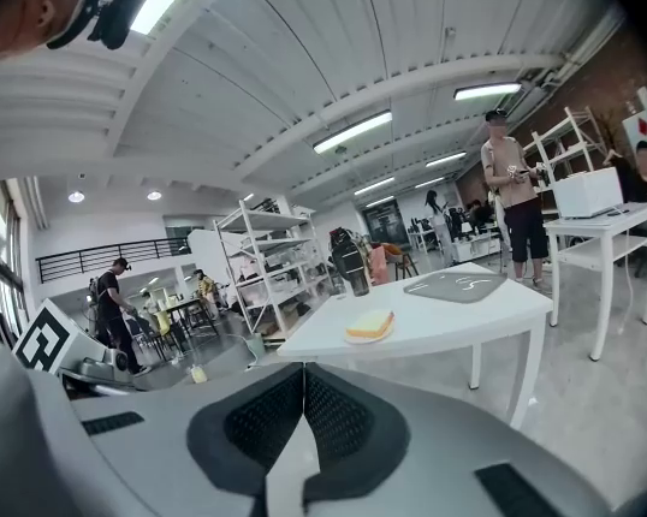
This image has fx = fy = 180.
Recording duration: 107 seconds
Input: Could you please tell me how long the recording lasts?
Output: The recording lasts 107 seconds.
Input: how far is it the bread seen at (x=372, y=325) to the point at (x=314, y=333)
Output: 0.24 metres
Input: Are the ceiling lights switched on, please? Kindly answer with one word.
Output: Yes
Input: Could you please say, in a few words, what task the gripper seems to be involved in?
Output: Possibly handling items on a table
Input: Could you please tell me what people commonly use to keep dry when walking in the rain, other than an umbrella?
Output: A raincoat
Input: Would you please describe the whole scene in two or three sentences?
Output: A gripper faces a white table in a large, bright indoor workspace, with a plate of food, a dark bottle and a grey mat on the table. Behind it are white shelves and several people standing or working around the room. Long lights hang from a pale ceiling, and there is a railing on the left.
